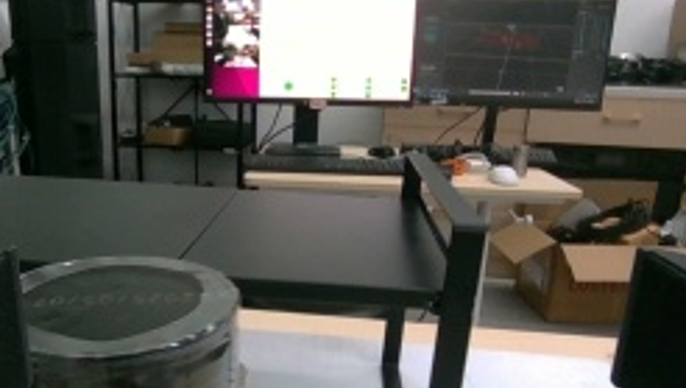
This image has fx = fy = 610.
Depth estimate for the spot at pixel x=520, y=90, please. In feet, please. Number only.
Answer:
5.9
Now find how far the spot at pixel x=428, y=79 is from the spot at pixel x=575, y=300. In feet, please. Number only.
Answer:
3.1
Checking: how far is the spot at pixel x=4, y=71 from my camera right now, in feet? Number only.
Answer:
7.8
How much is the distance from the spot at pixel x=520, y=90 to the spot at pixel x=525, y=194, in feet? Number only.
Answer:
1.5
